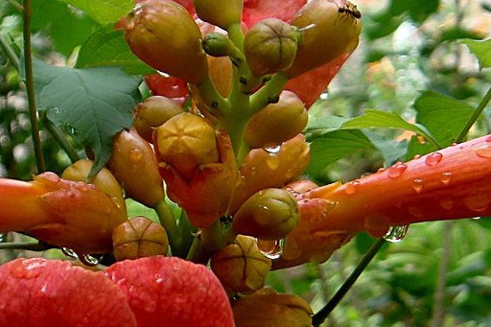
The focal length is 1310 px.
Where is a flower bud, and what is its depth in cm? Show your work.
Location: (167, 38)
Opposite edges: (135, 6), (205, 78)
Size in the image = √((205 − 135)² + (78 − 6)²) = 100 px
True size ≈ 1.3 cm
Depth = focal length × true size ÷ size in the image = 1310 × 1.3 ÷ 100 = 17.0 cm
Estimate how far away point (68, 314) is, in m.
0.153
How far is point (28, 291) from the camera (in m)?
0.154
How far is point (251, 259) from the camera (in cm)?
17.8
